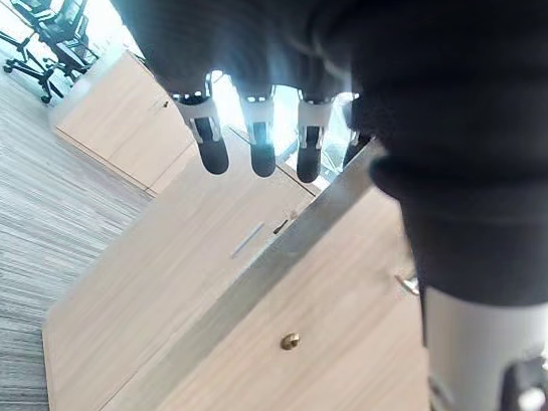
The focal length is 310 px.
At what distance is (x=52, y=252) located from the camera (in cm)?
128.7

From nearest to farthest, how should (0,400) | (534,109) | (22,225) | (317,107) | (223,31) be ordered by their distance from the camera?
1. (534,109)
2. (223,31)
3. (317,107)
4. (0,400)
5. (22,225)

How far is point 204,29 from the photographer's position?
78mm

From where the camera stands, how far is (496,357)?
67 millimetres

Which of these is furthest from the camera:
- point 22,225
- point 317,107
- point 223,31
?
point 22,225

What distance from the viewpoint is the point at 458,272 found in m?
0.07

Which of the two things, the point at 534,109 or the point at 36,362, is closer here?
the point at 534,109

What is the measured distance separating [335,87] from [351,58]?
0.03 m

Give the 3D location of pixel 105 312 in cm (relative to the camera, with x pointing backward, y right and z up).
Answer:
(-80.8, -44.5, -28.2)

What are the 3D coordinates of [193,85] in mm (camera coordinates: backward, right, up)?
(-102, -25, 37)

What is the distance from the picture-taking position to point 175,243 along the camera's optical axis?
81.1cm

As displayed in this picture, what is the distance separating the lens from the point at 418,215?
0.216ft

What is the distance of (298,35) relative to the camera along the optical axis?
72 millimetres

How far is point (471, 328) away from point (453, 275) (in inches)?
0.53

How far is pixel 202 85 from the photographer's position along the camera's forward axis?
104 mm

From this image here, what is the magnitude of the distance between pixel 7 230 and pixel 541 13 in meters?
1.57

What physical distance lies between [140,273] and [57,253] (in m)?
0.73

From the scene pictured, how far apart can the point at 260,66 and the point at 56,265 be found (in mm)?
1458

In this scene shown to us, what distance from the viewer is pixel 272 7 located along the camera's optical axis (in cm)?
7.0

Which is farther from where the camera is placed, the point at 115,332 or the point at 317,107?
the point at 115,332

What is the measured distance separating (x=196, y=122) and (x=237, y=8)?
7.2 centimetres

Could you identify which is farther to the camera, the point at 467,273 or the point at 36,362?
the point at 36,362

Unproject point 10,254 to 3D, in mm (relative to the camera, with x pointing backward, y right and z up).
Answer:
(-1106, -933, -176)
